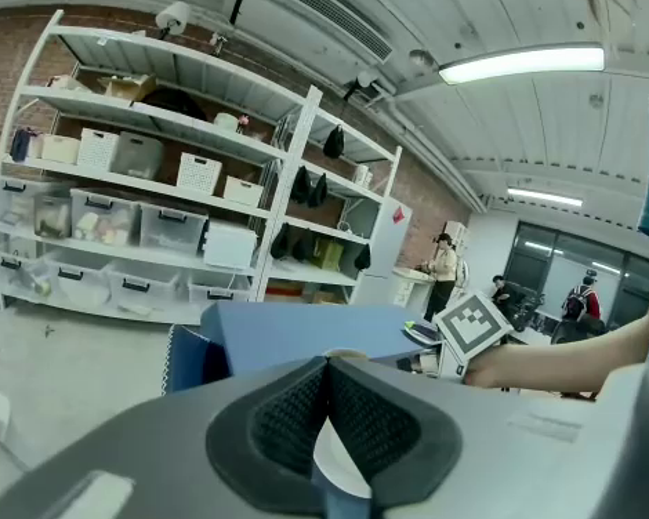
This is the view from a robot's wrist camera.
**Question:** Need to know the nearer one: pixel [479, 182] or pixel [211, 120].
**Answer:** Pixel [211, 120]

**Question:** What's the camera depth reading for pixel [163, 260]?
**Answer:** Around 108 centimeters

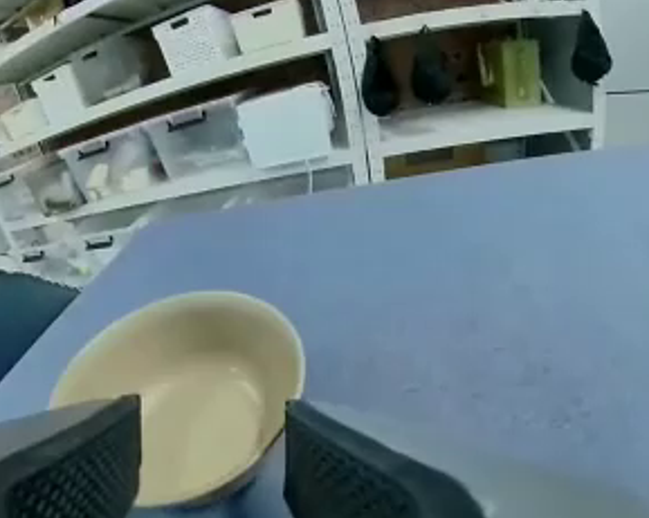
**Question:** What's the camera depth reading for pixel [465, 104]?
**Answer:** Around 157 centimeters

